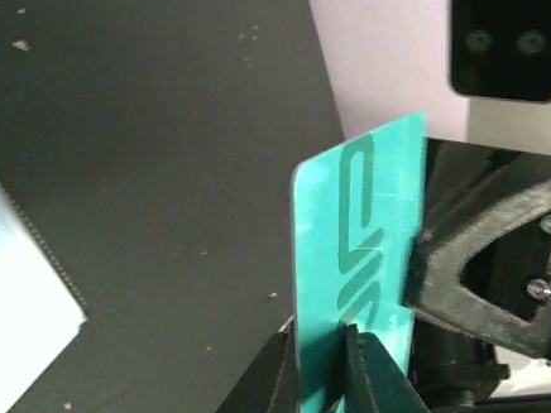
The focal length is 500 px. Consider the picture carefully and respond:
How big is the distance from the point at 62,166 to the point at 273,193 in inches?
9.01

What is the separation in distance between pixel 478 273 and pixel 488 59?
0.247 ft

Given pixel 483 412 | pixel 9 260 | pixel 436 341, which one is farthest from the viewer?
pixel 483 412

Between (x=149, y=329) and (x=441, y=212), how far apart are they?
0.638 feet

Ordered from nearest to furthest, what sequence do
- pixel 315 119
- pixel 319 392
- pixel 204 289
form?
1. pixel 319 392
2. pixel 204 289
3. pixel 315 119

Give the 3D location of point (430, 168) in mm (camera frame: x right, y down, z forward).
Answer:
(51, -12, 158)

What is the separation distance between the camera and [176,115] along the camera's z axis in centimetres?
33.5

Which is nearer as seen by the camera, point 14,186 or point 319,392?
point 319,392

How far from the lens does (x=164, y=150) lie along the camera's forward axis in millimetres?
317

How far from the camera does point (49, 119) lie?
9.47 inches

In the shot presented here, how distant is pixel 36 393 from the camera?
0.211 meters

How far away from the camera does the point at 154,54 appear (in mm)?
325

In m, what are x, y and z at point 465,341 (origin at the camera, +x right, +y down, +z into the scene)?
(0.166, 0.118, 0.424)

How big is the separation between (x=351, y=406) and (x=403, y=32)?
2.271 feet

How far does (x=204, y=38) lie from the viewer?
0.386m

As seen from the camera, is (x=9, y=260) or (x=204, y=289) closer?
(x=9, y=260)

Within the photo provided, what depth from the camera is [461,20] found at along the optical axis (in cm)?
16.7

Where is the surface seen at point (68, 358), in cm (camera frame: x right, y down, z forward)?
(-9.0, 6.6, 22.8)

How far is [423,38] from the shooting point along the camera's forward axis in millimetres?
680

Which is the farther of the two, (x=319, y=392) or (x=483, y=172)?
(x=483, y=172)

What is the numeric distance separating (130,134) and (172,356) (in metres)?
0.128

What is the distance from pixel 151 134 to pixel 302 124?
10.67 inches

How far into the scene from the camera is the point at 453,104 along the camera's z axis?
68.5cm
